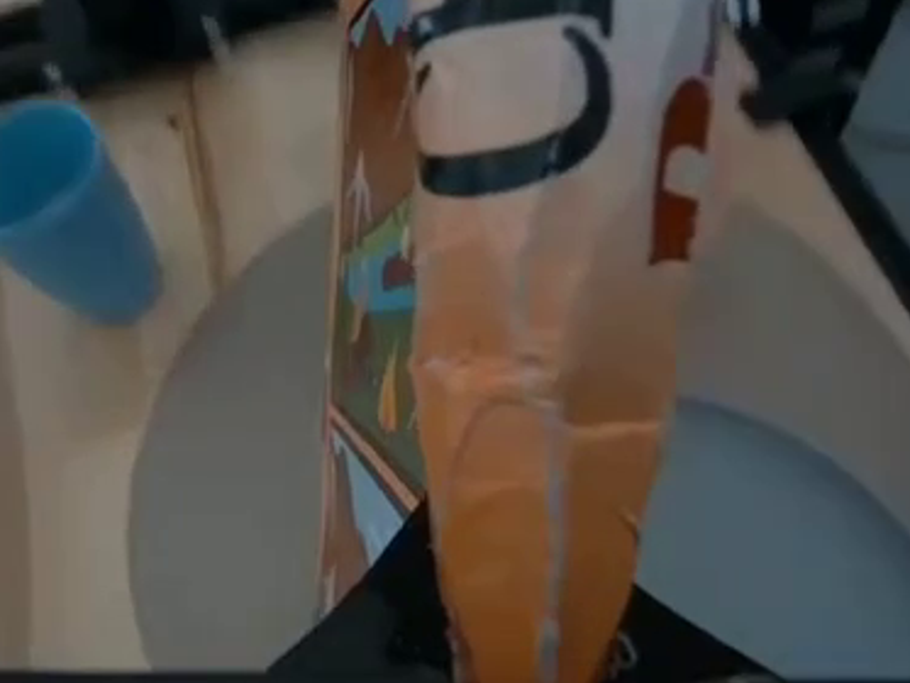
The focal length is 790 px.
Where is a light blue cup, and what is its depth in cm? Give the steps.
Position in the image: (91, 247)
Opposite edges: (18, 271), (110, 161)
Apparent span = sqrt((110 - 18)^2 + (271 - 161)^2) = 143 px
Physical span: about 6.9 cm
Distance from the camera = focal length * physical span / apparent span = 790 * 6.9 / 143 = 38.1 cm
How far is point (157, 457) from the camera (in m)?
0.400
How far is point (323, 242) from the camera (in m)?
0.444
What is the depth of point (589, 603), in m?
0.062
